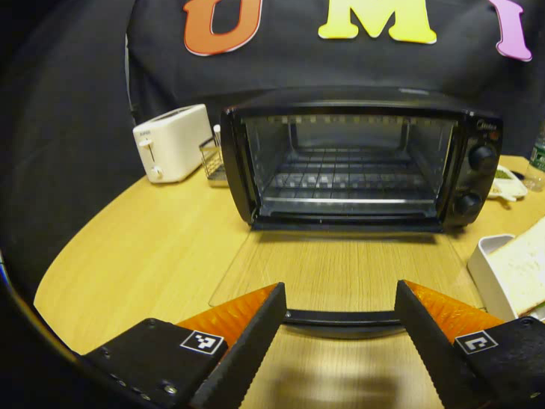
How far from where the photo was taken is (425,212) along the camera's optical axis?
25.3cm

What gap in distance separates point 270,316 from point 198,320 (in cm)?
4.0

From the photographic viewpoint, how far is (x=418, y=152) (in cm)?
31.2

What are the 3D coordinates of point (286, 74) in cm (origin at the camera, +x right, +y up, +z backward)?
(1.4, 37.8, -53.5)

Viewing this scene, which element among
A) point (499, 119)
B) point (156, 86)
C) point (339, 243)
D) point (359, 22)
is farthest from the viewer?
point (156, 86)

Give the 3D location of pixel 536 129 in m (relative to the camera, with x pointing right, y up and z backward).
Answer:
(0.805, 0.262, -0.355)

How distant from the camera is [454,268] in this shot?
207mm

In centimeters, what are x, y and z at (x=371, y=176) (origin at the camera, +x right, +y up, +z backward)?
(14.8, 4.8, -33.4)

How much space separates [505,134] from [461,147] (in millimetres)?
564

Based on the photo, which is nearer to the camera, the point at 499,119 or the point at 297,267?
the point at 499,119

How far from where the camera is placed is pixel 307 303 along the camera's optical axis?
22.7 centimetres

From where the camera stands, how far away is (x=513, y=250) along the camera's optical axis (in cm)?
14.5

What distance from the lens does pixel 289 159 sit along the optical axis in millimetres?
424

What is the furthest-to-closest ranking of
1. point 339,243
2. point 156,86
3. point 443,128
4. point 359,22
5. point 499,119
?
point 156,86 > point 359,22 > point 339,243 > point 443,128 > point 499,119

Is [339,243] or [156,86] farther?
[156,86]

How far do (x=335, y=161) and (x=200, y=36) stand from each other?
610 mm

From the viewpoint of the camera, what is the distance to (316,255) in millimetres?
284

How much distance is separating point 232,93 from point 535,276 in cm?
74.9

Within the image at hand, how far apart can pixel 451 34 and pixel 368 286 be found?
2.336ft

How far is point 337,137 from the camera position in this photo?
1.381 ft

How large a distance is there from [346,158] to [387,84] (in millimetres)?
297

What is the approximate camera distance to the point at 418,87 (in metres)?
0.45

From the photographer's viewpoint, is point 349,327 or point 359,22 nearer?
point 349,327
